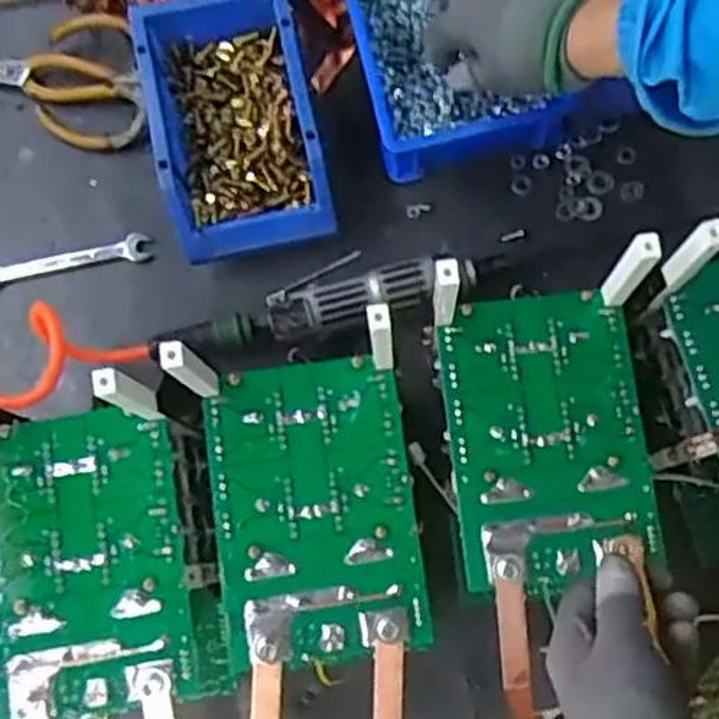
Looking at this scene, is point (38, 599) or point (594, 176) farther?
point (594, 176)

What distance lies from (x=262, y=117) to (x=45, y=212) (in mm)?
190

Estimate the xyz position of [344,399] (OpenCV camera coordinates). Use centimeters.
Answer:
(-0.8, 2.3, 48.8)

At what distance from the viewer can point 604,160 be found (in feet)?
2.106

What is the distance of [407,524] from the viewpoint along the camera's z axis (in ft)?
1.540

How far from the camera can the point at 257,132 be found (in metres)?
0.630

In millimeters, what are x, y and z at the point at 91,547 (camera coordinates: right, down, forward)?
(-149, 106, 478)

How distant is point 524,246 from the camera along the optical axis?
24.82 inches

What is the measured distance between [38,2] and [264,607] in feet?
1.682

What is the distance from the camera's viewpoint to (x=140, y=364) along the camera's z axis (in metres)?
0.606

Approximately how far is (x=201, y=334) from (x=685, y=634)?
373 mm

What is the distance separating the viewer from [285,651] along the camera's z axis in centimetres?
45.4

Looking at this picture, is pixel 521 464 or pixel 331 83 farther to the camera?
pixel 331 83

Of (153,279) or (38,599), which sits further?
(153,279)

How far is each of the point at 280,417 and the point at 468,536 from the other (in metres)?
0.127

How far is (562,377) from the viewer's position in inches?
18.94

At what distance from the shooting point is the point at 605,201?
0.636m

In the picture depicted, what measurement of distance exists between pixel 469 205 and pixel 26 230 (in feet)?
1.132

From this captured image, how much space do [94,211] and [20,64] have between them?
127 millimetres

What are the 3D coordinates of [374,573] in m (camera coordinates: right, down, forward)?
(0.009, 0.119, 0.463)

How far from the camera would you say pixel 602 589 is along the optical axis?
1.418 feet
